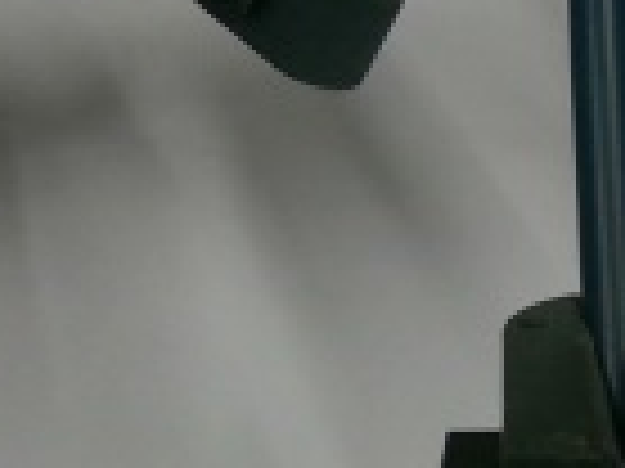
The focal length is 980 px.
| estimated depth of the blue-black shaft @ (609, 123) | 9 centimeters |
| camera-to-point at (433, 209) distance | 25 centimeters |
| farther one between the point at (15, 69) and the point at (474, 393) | The point at (15, 69) |
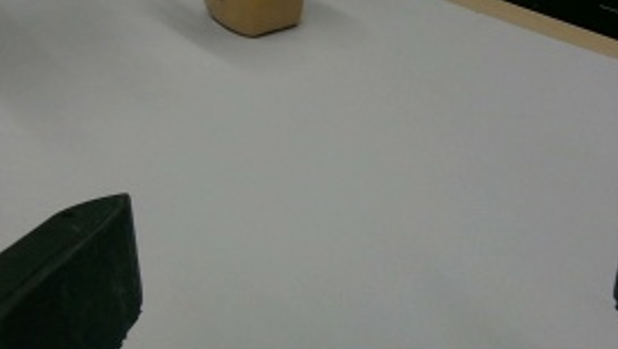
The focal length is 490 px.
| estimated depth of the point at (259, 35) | 38 centimeters |
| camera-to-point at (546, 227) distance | 22 centimeters |
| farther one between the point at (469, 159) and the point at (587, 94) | The point at (587, 94) |
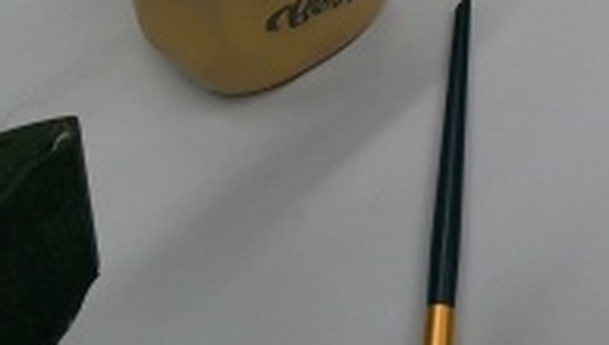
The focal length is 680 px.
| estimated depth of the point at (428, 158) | 20 centimeters |
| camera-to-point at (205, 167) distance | 21 centimeters |
